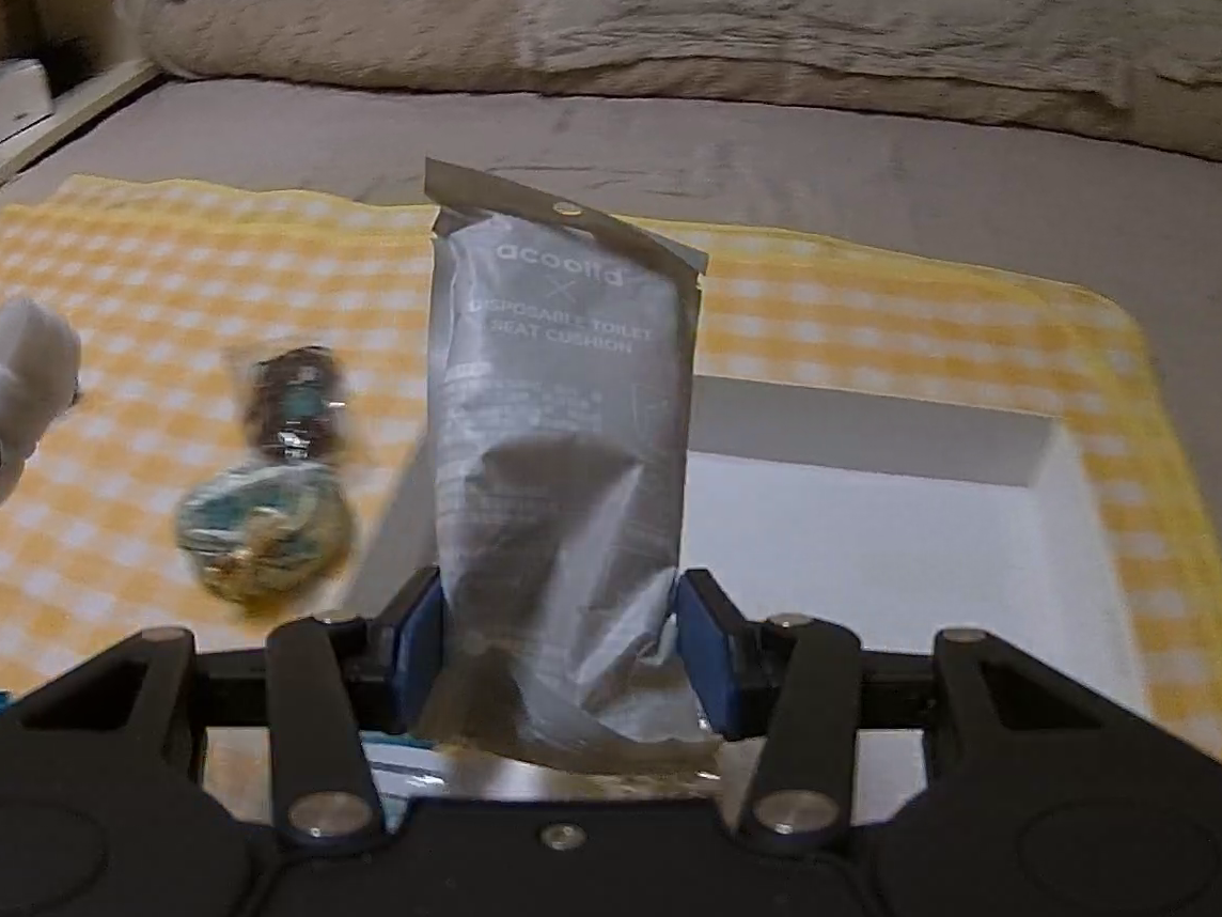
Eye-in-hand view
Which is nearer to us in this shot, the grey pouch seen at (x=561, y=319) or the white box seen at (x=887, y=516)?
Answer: grey pouch
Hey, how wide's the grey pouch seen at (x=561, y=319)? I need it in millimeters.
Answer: 44
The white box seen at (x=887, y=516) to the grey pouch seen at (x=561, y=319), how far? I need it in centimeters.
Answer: 29.1
